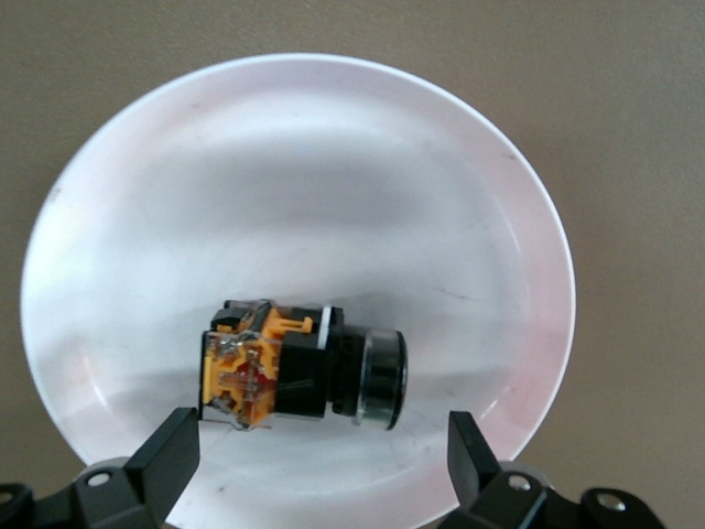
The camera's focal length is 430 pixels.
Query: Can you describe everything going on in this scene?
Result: A round white dish with some scuff marks sits on a plain brownish surface. Inside it lies a single black and orange component with a clear plastic housing and a shiny metal ring near its round black end. Two black gripper fingers reach in from the bottom corners of the view.
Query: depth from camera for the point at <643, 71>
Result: About 5.7 in
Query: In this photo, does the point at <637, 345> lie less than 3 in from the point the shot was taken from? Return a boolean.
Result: False
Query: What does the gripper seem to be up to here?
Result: Probably picking up or placing a part
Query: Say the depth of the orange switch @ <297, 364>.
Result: About 5.3 in
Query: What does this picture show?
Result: It shows a black and orange switch-like part lying in a white round dish, with a gripper's two black fingers at the bottom edge.
